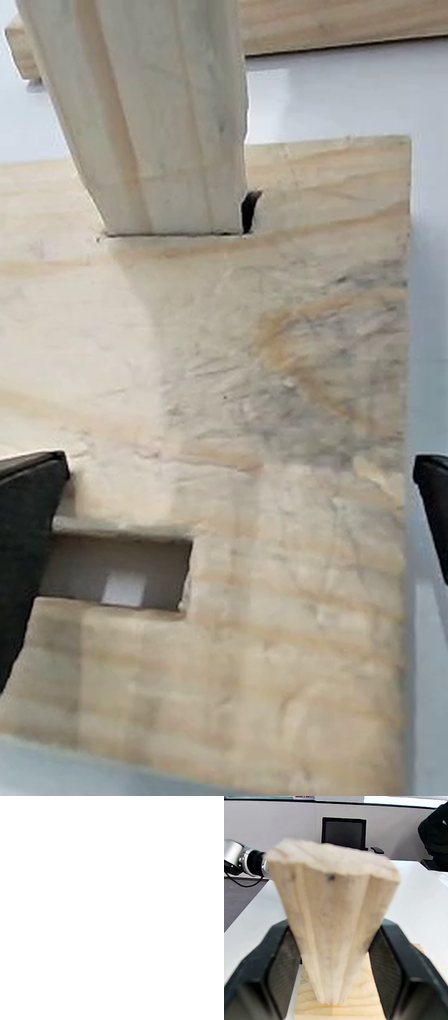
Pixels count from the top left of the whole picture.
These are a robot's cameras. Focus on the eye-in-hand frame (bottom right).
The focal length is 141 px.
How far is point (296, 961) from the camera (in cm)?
7.7
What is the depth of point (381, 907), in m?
0.063
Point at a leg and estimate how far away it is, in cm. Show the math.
Pixel: (331, 922)
Endpoints: (290, 929), (395, 890)
Span in pixels = sqrt((395 - 290)^2 + (929 - 890)^2) = 112 px
Actual span: about 5.2 cm
Depth = focal length * actual span / span in pixels = 141 * 5.2 / 112 = 6.5 cm
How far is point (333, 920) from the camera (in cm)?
6.3
